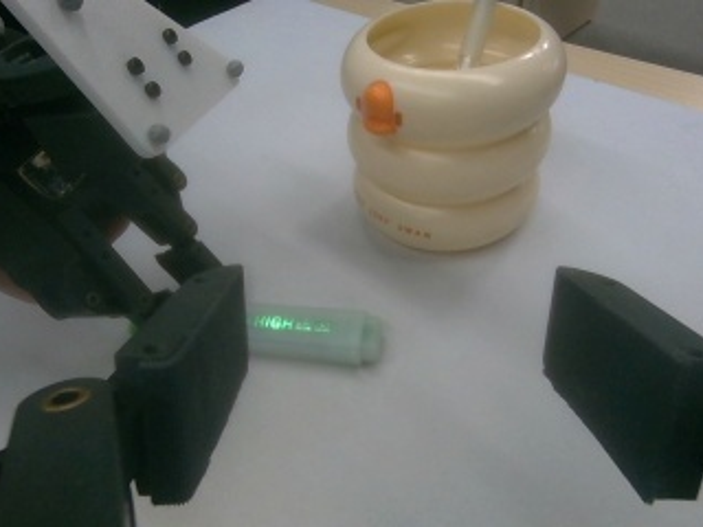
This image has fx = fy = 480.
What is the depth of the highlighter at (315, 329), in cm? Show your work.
Physical span ≈ 2.4 cm
Opposite edges: (313, 361), (317, 309)
Span in the image = √((317 - 313)² + (361 - 309)²) = 52 px
Depth = focal length × physical span / span in the image = 480 × 2.4 / 52 = 22.2 cm
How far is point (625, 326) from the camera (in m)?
0.077
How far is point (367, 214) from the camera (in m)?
0.262
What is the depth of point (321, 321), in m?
0.217
